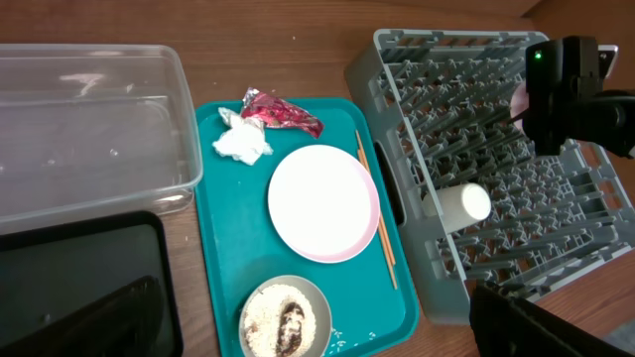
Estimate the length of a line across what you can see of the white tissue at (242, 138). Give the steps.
Real size ~ 6.8 cm
Edges: (235, 160), (250, 117)
Size in the image = sqrt((250 - 235)**2 + (160 - 117)**2) = 46 px
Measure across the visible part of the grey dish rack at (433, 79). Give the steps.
Real size ~ 49.6 cm
Edges: (452, 30), (541, 296)
Size in the image = sqrt((541 - 452)**2 + (296 - 30)**2) = 280 px
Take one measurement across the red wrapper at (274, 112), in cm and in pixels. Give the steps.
Real size ~ 13.5 cm
Edges: (243, 100), (321, 132)
Size in the image = sqrt((321 - 243)**2 + (132 - 100)**2) = 84 px
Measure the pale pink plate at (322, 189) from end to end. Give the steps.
Real size ~ 18.6 cm
Edges: (323, 145), (323, 262)
Size in the image = 262 - 145 = 117 px
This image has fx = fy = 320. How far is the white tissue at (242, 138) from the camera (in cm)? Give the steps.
Distance = focal length * real size / size in the image = 320 * 6.8 / 46 = 47.3 cm
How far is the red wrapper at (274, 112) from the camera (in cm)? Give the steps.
Distance = focal length * real size / size in the image = 320 * 13.5 / 84 = 51.4 cm
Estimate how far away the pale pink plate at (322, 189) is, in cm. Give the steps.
Distance = focal length * real size / size in the image = 320 * 18.6 / 117 = 50.9 cm
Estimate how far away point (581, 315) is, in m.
0.664
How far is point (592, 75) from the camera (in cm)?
37.6
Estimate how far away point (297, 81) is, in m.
0.575
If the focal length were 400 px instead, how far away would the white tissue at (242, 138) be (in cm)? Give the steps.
Distance = focal length * real size / size in the image = 400 * 6.8 / 46 = 59.1 cm
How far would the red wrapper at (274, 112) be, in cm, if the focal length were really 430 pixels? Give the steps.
Distance = focal length * real size / size in the image = 430 * 13.5 / 84 = 69.1 cm
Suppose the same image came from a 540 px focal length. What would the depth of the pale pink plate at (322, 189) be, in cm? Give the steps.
Distance = focal length * real size / size in the image = 540 * 18.6 / 117 = 85.8 cm
